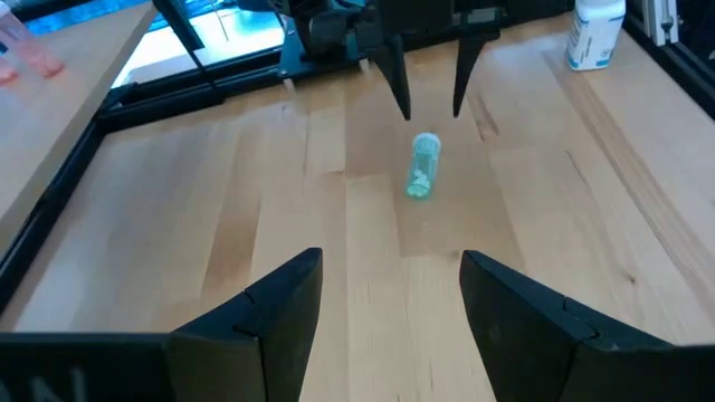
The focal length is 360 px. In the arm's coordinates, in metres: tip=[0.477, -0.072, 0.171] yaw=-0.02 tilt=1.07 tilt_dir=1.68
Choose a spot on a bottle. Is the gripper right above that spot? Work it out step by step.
Bottle: pixel (423, 166)
Spot straight below the gripper: (438, 399)
Error right in the picture ≈ 0.014 m (measured parallel to the ground, though from here the point appears left of the landing spot)
Error up in the picture ≈ 0.191 m
Picture right, in the arm's axes = (cos(yaw), sin(yaw)) = (cos(-0.02), sin(-0.02)) = (1.000, -0.020)
Picture up, in the arm's axes = (-sin(yaw), cos(yaw)) = (0.020, 1.000)
Move = error right × picture right + error up × picture up = 0.014 × (1.000, -0.020) + 0.191 × (0.020, 1.000) = (0.018, 0.191) m
Target = tip + move = (0.477, -0.072) + (0.018, 0.191) = (0.495, 0.119) m
Distance to move = √(0.018² + 0.191²) = 0.192 m
Lined up (within 0.02 m)? 0.192 ≥ 0.02, so no
